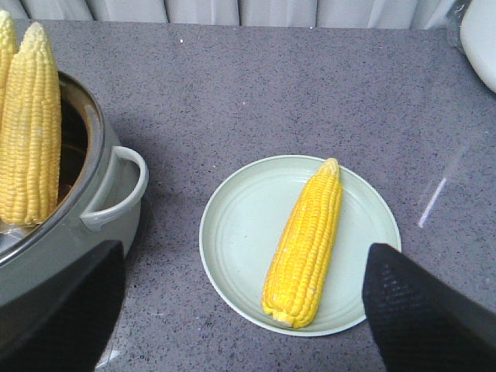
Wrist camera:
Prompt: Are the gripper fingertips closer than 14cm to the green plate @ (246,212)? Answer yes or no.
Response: No

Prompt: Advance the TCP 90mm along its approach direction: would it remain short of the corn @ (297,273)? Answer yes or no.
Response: Yes

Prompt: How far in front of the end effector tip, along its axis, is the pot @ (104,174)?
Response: 18.5cm

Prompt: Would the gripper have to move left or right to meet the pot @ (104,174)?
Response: Left

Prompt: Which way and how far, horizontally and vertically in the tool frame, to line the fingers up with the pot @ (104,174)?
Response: Left 11.5cm, then down 4.0cm

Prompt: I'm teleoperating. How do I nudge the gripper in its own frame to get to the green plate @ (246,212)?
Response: Left 0.3cm, then down 11.9cm, then forward 27.1cm

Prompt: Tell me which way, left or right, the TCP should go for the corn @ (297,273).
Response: Right

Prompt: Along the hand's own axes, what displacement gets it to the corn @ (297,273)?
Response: Right 4.1cm, then down 13.0cm, then forward 17.8cm

